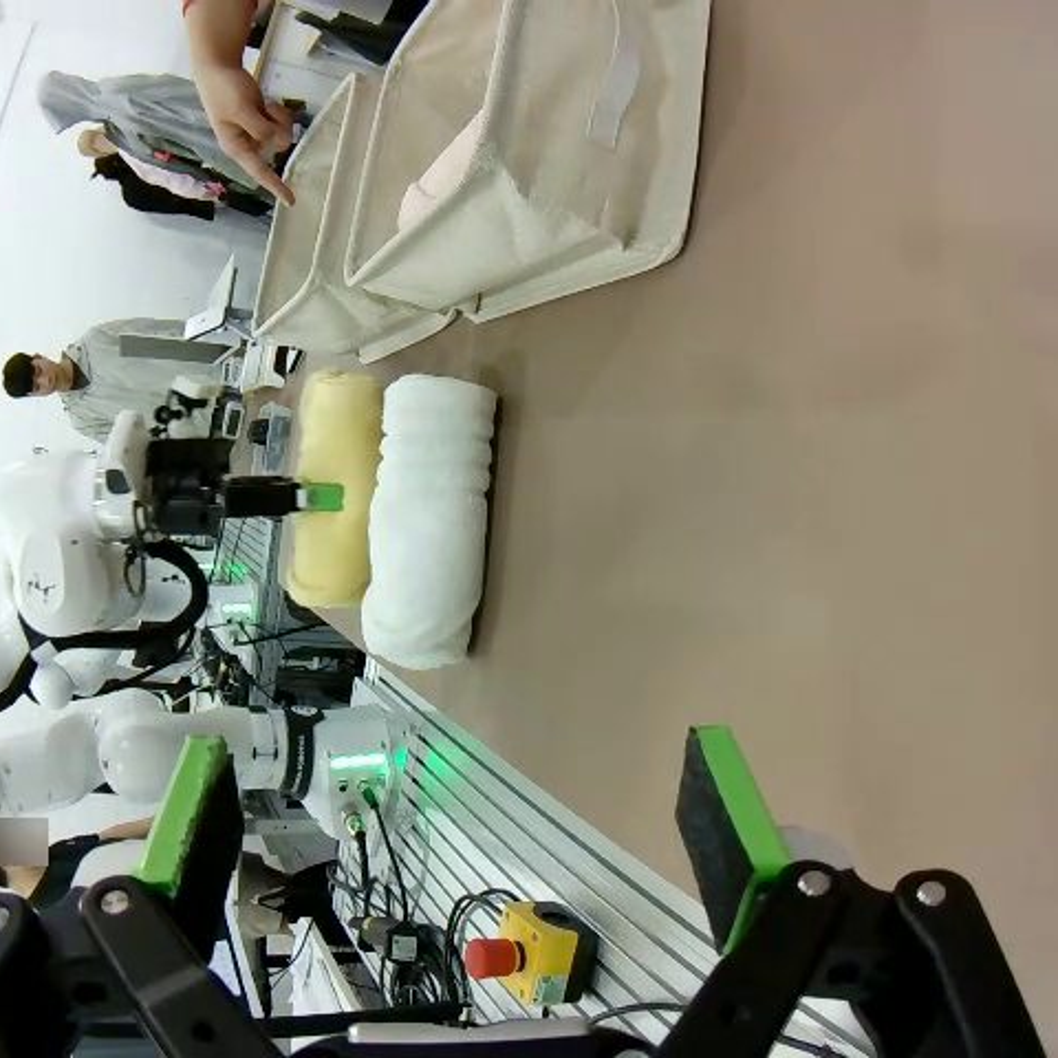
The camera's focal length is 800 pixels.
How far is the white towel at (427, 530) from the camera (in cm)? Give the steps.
Real span ≈ 21.0 cm
Opposite edges: (416, 669), (440, 377)
Span in the image = √((440 - 416)² + (669 - 377)²) = 293 px
Depth = focal length × real span / span in the image = 800 × 21.0 / 293 = 57.3 cm
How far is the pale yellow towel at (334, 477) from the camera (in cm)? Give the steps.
Real span ≈ 20.9 cm
Opposite edges: (325, 604), (343, 373)
Span in the image = √((343 - 325)² + (604 - 373)²) = 232 px
Depth = focal length × real span / span in the image = 800 × 20.9 / 232 = 72.1 cm
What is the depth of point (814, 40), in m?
0.325
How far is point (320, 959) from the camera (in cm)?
116.9
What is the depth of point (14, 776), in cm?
82.3
